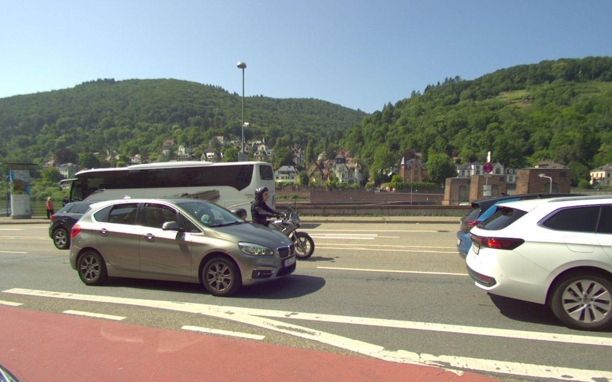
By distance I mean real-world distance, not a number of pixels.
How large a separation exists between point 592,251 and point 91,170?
24.2m

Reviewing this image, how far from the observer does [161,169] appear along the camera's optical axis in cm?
2095

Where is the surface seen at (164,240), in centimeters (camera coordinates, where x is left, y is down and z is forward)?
(229, 79, 593)

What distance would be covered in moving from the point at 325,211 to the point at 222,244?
61.5 ft

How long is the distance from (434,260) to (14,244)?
570 inches

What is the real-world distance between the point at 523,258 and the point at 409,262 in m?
4.37

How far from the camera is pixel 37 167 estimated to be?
1145 inches

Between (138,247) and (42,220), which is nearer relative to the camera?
(138,247)

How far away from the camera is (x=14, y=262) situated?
8.96 meters

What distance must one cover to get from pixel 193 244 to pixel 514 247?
446 centimetres

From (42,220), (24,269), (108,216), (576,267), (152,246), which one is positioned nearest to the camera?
(576,267)

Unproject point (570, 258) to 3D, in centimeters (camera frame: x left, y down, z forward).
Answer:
(-292, 72, 409)

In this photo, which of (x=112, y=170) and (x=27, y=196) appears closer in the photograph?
(x=112, y=170)

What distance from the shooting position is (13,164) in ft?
90.0

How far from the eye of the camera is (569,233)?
4177 mm

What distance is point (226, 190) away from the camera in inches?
782

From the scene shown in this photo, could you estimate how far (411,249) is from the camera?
10.8 meters

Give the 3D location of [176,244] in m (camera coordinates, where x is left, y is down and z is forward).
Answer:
(2.07, 0.83, 5.83)

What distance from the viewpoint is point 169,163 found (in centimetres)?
2120

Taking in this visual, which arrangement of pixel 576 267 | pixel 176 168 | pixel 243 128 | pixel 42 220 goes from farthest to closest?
1. pixel 42 220
2. pixel 243 128
3. pixel 176 168
4. pixel 576 267

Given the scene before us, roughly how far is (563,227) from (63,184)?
84.1 feet

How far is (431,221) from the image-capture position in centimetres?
2042

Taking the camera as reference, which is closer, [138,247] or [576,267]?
[576,267]
